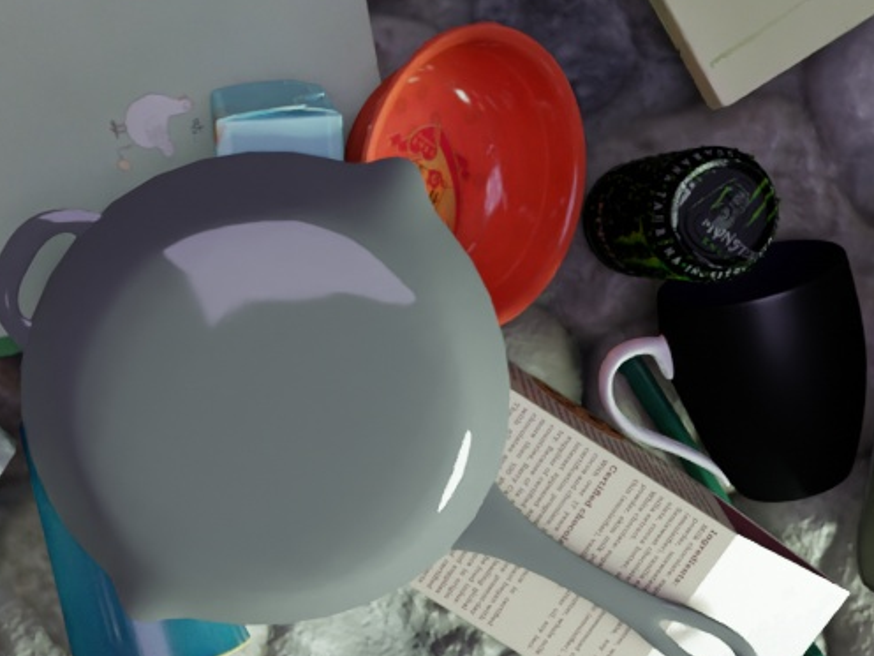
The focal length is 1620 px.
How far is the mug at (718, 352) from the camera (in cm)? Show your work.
Opposite edges: (596, 372), (866, 372)
Actual span ≈ 12.0 cm
Span in the image = 866 - 596 = 270 px
Distance from the camera = focal length * actual span / span in the image = 1620 * 12.0 / 270 = 72.0 cm
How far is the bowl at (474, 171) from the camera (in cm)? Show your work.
Opposite edges: (383, 81), (558, 268)
Actual span ≈ 11.0 cm
Span in the image = sqrt((558 - 383)^2 + (268 - 81)^2) = 256 px
Distance from the camera = focal length * actual span / span in the image = 1620 * 11.0 / 256 = 69.6 cm
